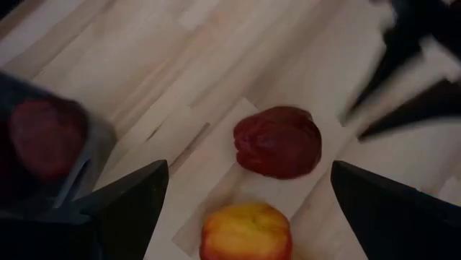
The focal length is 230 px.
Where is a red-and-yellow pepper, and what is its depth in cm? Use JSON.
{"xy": [245, 231], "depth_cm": 20.4}
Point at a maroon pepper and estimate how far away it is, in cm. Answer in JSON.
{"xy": [277, 141], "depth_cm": 20.9}
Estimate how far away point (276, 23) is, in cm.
28.9
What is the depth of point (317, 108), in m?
0.287
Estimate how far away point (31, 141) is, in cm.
18.8
